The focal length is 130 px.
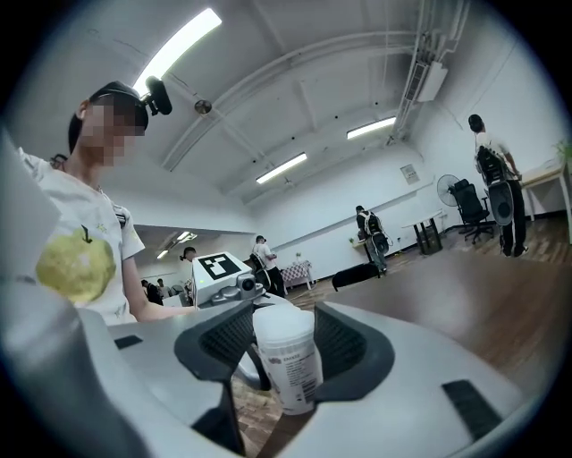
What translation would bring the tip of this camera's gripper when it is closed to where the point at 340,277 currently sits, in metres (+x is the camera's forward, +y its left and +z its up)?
(0.995, -0.480, -0.333)

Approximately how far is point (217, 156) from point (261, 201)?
6.949 feet

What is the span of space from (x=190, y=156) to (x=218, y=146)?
56.5 cm

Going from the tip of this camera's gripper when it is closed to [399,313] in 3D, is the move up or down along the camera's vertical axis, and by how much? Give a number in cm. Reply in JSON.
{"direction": "down", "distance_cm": 21.6}

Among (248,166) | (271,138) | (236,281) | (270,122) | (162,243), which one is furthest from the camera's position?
(162,243)

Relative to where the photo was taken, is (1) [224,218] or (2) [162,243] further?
(2) [162,243]

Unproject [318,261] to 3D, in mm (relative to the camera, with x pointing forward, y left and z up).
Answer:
(3714, -927, -797)

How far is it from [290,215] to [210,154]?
2.57 m

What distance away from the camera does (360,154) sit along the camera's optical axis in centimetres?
316.9

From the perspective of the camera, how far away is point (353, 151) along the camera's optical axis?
3.01 metres

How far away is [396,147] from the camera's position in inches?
108.91

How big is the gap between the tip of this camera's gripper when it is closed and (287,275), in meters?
3.69

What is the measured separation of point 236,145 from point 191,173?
3.777 feet

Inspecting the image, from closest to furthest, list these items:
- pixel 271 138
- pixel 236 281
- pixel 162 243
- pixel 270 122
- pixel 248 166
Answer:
pixel 236 281 → pixel 270 122 → pixel 271 138 → pixel 248 166 → pixel 162 243

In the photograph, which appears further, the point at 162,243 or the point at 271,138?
the point at 162,243

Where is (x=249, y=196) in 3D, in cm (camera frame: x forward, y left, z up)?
(401.7, 111.3, 114.7)

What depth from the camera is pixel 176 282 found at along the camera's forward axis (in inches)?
172.41

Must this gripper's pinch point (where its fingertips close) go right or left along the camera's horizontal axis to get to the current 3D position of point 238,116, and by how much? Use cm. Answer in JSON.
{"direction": "left", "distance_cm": 76.1}

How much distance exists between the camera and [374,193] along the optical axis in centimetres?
309.1

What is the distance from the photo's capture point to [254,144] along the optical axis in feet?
7.17

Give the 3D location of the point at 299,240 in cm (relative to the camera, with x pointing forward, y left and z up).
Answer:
(390.7, -40.9, -19.7)

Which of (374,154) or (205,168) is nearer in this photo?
(205,168)

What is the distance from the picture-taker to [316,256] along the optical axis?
3731 mm

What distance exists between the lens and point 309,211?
3.75 meters

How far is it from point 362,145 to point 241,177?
128.70 inches

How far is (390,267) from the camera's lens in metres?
2.39

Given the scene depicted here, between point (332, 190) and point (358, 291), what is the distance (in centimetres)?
333.8
